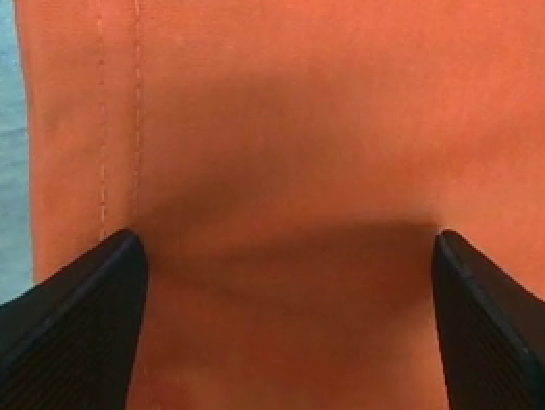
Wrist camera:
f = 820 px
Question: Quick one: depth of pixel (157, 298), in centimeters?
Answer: Approximately 15.8 centimeters

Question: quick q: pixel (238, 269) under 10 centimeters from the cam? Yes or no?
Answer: No

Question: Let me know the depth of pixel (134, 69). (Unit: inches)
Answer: Approximately 5.7 inches

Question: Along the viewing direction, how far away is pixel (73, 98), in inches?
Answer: Approximately 5.8 inches

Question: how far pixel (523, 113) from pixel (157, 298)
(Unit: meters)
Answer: Approximately 0.076 meters

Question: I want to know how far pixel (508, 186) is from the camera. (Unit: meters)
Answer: Approximately 0.147 meters

